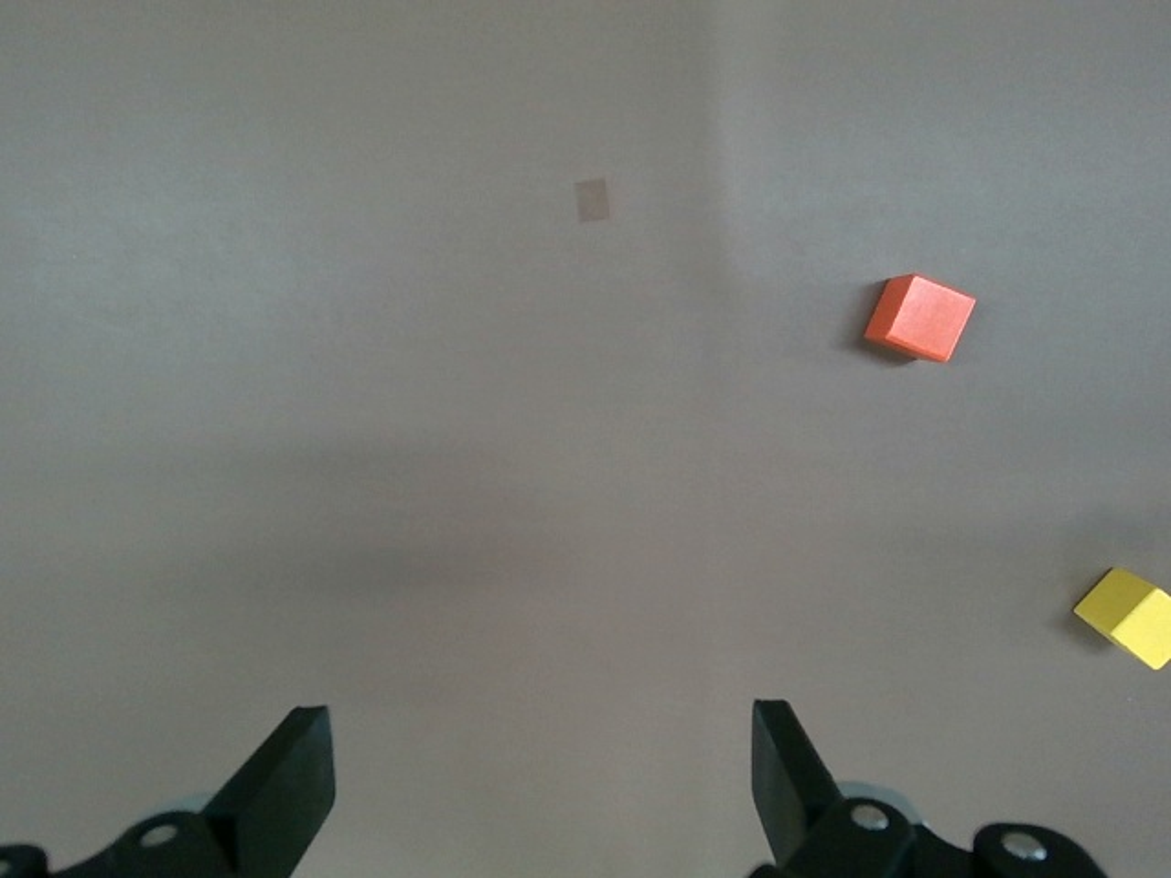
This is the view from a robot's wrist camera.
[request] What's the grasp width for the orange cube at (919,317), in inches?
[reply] A grasp on the orange cube at (919,317) requires a jaw opening of about 2.5 in.
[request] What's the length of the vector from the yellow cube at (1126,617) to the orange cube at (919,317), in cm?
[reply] The segment joining the yellow cube at (1126,617) and the orange cube at (919,317) has a length of 29.1 cm.
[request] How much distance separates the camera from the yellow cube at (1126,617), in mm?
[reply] The distance from the camera to the yellow cube at (1126,617) is 543 mm.
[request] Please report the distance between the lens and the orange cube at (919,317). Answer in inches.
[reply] In this image, the depth of the orange cube at (919,317) is roughly 19.6 in.
